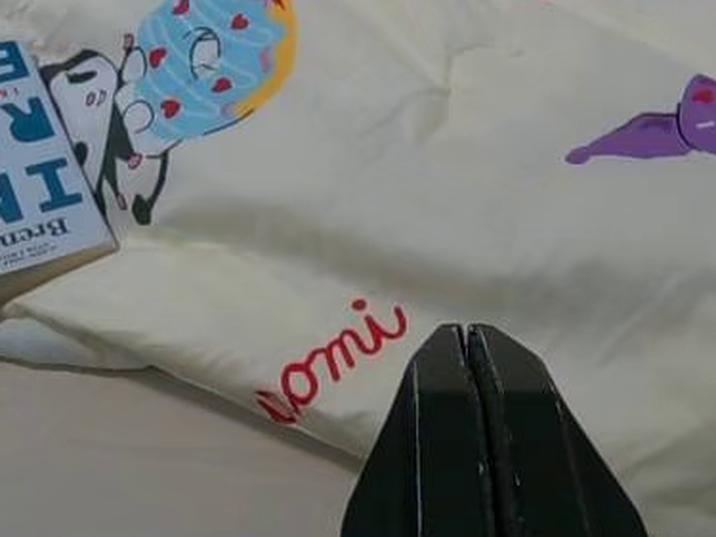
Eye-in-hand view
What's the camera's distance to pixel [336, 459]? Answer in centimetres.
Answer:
I'd say 37.9 centimetres.
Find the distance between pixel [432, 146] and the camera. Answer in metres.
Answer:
Pixel [432, 146] sits about 0.387 metres away.
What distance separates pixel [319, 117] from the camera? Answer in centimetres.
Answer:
41.8 centimetres.
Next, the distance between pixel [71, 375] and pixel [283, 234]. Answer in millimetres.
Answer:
150 millimetres or so.
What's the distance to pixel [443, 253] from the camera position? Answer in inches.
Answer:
Its depth is about 13.6 inches.
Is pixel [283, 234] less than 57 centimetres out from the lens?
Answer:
yes
